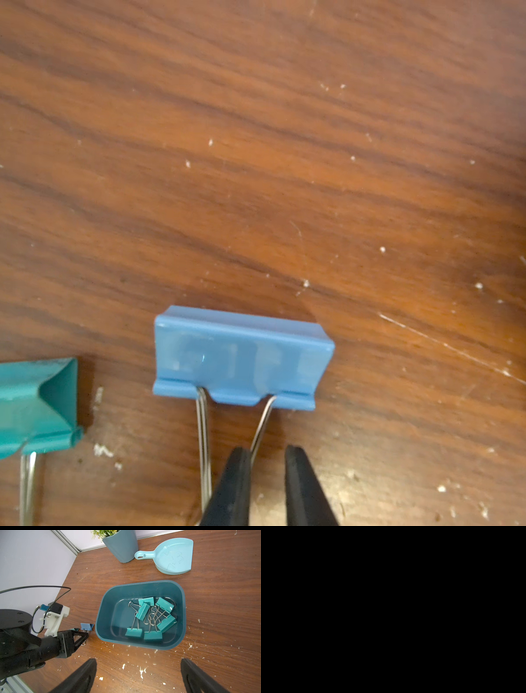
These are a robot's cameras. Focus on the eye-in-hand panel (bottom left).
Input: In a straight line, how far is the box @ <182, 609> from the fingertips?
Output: Approx. 17.5 cm.
